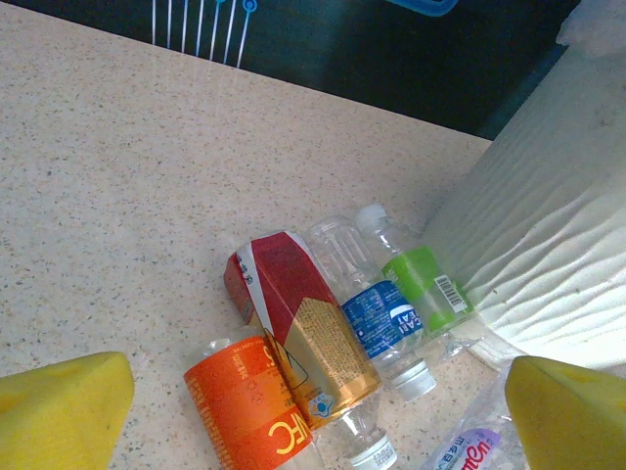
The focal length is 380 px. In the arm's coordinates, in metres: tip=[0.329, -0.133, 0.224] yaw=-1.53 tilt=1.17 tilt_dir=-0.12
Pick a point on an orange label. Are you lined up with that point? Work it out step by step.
Orange label: at (257, 430)
Spot straight below the gripper: below the image
Gap right in the image ≈ 0.020 m
Gap up in the image ≈ 0.016 m
Image right, in the arm's axes = (cos(yaw), sin(yaw)) = (cos(-1.53), sin(-1.53)) = (0.041, -0.999)
Image up, in the arm's axes = (-sin(yaw), cos(yaw)) = (0.999, 0.041)
Move = gap right × image right + gap up × image up = 0.020 × (0.041, -0.999) + 0.016 × (0.999, 0.041) = (0.017, -0.019) m
New position = tip + move = (0.329, -0.133) + (0.017, -0.019) = (0.346, -0.152) m
Length of the move = √(0.017² + (-0.019)²) = 0.025 m
Lined up (within 0.02 m)? 0.025 ≥ 0.02, so no
